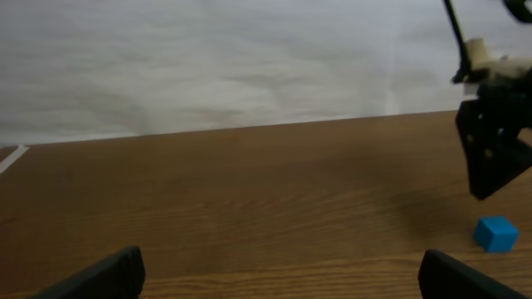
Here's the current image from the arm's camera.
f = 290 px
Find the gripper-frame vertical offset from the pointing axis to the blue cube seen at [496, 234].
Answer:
0.126 m down
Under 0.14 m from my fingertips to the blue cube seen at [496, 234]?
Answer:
nope
